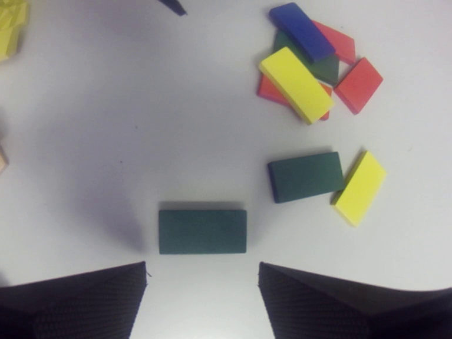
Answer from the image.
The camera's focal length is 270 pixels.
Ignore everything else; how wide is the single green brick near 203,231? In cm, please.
2.1 cm

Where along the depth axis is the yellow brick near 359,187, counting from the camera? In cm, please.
13.6 cm

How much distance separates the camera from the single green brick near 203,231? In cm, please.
12.6 cm

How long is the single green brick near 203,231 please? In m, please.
0.042 m

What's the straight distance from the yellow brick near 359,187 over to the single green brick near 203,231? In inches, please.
3.6 in

